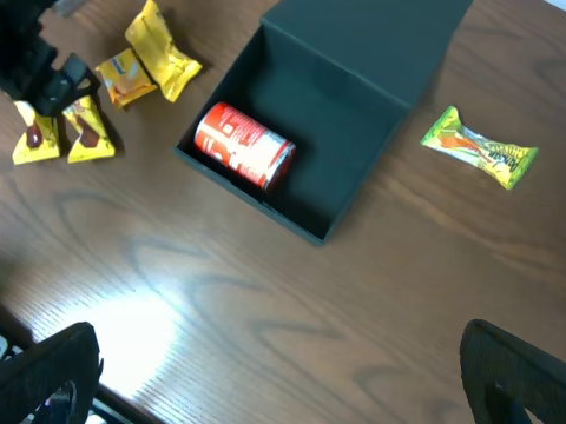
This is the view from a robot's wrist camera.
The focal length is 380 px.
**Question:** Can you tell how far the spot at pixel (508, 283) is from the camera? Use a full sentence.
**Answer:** Along the camera's viewing axis, the spot at pixel (508, 283) is 48.0 cm out.

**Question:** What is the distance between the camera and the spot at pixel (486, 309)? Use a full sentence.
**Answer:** In this image, the depth of the spot at pixel (486, 309) is roughly 47.6 cm.

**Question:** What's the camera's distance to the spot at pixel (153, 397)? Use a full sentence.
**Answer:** The distance between the lens and the spot at pixel (153, 397) is 45.9 cm.

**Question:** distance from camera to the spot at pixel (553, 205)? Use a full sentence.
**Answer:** From where the picture was taken, the spot at pixel (553, 205) is about 49.3 cm away.

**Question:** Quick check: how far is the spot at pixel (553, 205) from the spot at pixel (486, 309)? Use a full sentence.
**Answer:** The distance from the spot at pixel (553, 205) to the spot at pixel (486, 309) is 16.0 cm.

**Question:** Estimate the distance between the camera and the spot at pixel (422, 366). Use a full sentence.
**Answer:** The range from the camera to the spot at pixel (422, 366) is 46.7 cm.

